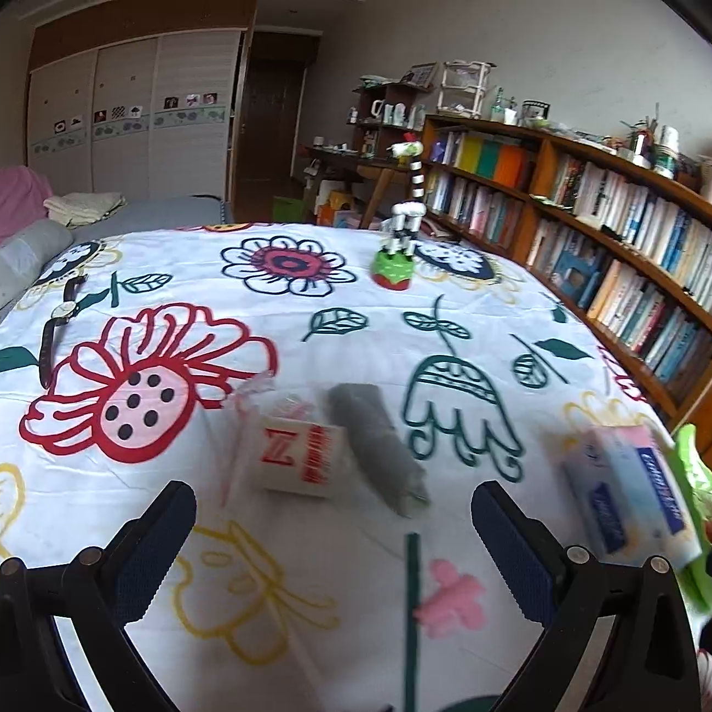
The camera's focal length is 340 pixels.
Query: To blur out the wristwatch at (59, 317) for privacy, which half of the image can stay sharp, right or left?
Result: right
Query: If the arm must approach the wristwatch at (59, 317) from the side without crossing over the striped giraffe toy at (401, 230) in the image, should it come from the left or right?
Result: left
